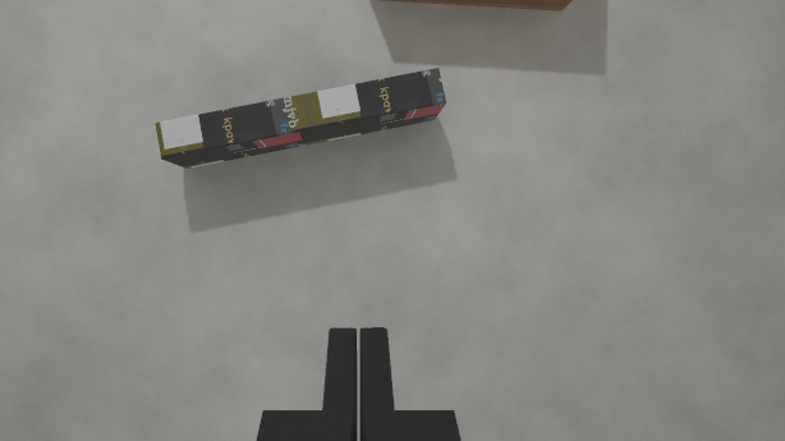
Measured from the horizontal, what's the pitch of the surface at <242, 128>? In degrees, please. 0 degrees
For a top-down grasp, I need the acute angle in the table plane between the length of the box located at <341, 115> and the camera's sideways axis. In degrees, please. 12 degrees
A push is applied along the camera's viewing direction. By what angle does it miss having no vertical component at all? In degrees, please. 85 degrees
